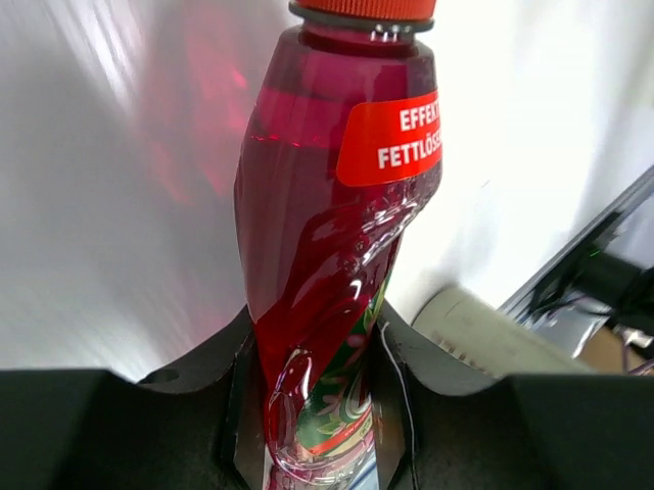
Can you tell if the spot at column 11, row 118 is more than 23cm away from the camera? No
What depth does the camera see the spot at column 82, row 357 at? 13.8cm
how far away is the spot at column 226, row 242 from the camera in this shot 15.6cm
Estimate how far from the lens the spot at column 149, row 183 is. 12.6cm
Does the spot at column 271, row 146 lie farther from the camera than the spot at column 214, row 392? Yes
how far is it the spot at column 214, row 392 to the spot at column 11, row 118 9.9cm
